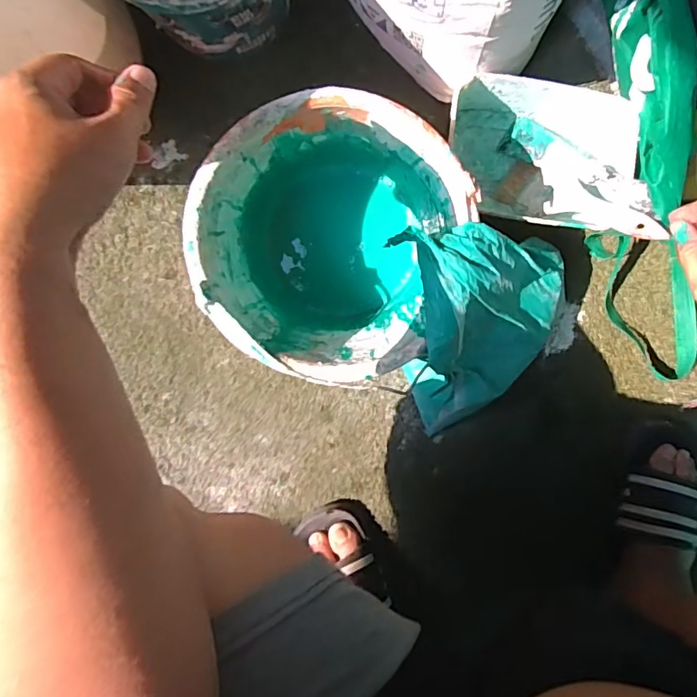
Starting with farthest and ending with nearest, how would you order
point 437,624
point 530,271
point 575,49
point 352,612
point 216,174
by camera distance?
point 437,624 → point 575,49 → point 530,271 → point 216,174 → point 352,612

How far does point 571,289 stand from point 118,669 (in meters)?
0.530

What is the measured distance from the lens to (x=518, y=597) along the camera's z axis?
2.005 ft

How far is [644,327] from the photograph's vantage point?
57.4 centimetres

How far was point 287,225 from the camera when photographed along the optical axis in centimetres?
52.0

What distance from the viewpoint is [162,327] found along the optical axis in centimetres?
60.4

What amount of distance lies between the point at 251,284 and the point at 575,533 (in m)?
0.473

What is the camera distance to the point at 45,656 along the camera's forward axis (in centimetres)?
22.6

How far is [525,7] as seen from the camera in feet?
1.196

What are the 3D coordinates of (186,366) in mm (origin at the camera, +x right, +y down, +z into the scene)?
(-177, 13, 614)

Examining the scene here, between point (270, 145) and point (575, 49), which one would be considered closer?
point (270, 145)

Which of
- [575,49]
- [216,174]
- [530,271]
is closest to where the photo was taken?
[216,174]

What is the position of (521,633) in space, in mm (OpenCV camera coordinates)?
(206, 325, 606)

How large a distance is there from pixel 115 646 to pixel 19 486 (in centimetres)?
7.4

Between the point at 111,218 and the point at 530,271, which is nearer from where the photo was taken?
the point at 530,271

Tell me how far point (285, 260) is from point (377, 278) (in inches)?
4.07

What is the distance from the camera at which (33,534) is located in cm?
22.8

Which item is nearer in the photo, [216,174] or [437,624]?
[216,174]

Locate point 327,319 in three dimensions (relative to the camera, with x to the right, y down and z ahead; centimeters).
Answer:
(-1.9, -3.6, 55.8)

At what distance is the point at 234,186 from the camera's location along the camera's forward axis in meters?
0.450

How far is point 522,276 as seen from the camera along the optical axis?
18.57 inches

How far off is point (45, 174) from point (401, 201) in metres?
0.368

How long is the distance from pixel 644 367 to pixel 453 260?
1.126ft
